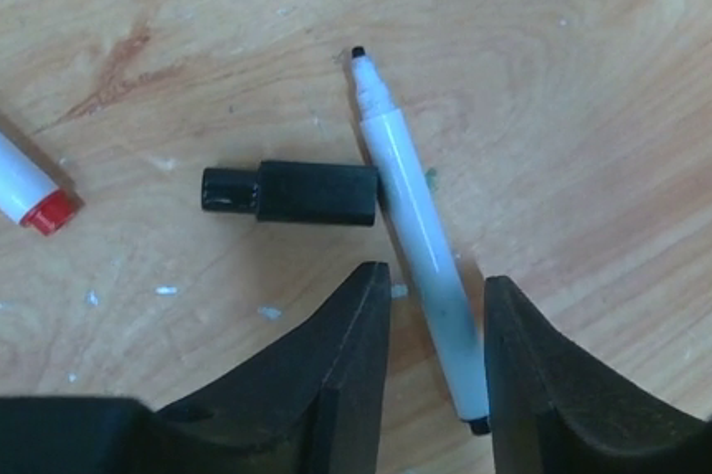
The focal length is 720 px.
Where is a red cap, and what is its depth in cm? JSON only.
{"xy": [52, 212], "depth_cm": 13.3}
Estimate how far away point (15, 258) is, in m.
0.138
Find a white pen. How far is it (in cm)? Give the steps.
Pixel: (412, 212)
Endpoints: (354, 48), (486, 432)
Size in the image = sqrt((486 - 354)^2 + (432 - 48)^2) = 406 px
True size: about 8.7 cm
Distance = focal length * true size / size in the image = 720 * 8.7 / 406 = 15.4 cm
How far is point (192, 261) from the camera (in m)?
0.145
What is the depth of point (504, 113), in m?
0.156
